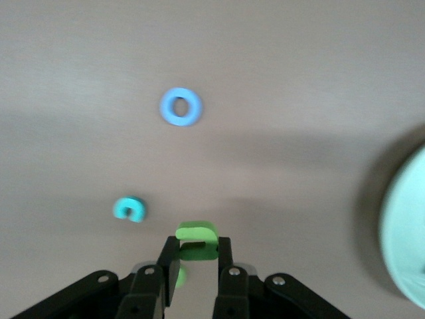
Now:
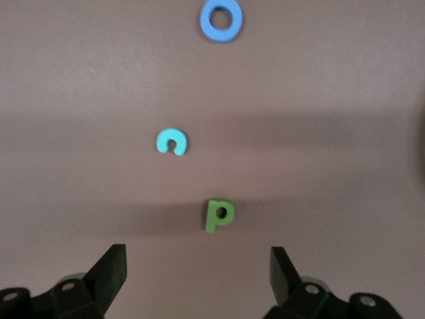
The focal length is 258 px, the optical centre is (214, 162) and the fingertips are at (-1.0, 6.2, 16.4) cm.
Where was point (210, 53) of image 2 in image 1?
[170, 135]
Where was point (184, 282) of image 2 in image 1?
out of view
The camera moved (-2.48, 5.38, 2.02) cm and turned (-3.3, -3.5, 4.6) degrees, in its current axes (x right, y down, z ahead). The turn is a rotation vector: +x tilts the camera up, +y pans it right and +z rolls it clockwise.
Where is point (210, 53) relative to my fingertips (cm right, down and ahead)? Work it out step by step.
In image 1: (170, 135)
Lens distortion: small
Without the rotation = (170, 135) rotated by (3.3, 3.5, -4.6) degrees = (183, 123)
Disparity in y = 123 - 53 = 70 px
Pixels from centre = 123 - 162 = -39 px
Depth = (focal length * move down - pixels from centre * move ahead) / disparity = (258 * 5.38 - (-39) * 2.02) / 70 = (1388.04 - (-78.78)) / 70 = 1466.82 / 70 = 21.0 cm
Right of the camera = (x - centre x) * depth / focal length = (210 - 214) * 21.0 / 258 = -0.3 cm
Down from the camera = (y - centre y) * depth / focal length = (53 - 162) * 21.0 / 258 = -8.9 cm
Offset = (right, down, depth) - fingertips = (-0.3, -8.9, 21.0) - (-1.0, 6.2, 16.4) = (0.7, -15.1, 4.6) cm
Would the fingertips close on that exact spot? no
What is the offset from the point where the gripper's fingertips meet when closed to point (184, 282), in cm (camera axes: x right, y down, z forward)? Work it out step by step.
In image 1: out of view, so can't triangulate
Depth by eye: about 26.1 cm
Right of the camera: about -3.0 cm
Down from the camera: about 12.3 cm
Offset = (right, down, depth) - fingertips = (-3.0, 12.3, 26.1) - (-1.0, 6.2, 16.4) = (-2.0, 6.1, 9.7) cm
Would the fingertips close on that exact spot? no
